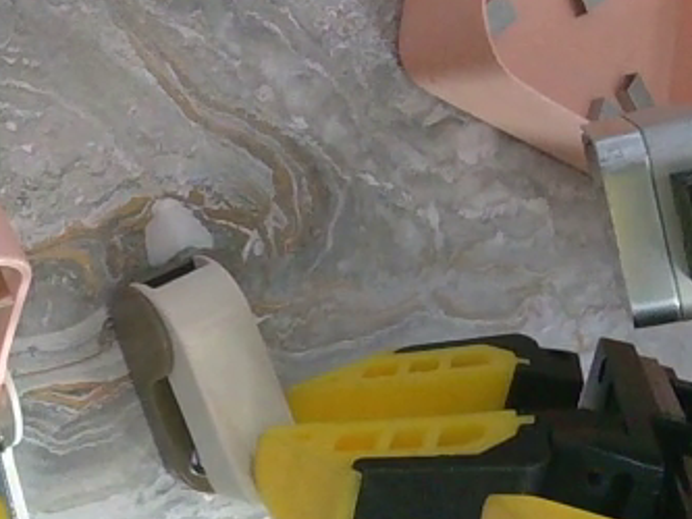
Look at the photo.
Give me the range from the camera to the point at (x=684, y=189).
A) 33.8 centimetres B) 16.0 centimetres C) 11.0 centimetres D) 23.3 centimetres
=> B
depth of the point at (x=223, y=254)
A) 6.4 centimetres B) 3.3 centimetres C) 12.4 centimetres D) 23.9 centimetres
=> D
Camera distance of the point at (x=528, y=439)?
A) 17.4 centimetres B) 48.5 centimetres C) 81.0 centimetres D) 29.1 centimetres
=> A
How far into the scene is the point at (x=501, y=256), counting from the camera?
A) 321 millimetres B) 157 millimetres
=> A
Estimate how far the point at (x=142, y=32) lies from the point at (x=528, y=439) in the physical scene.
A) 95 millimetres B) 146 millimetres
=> B
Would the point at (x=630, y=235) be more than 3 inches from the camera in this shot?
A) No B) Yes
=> B
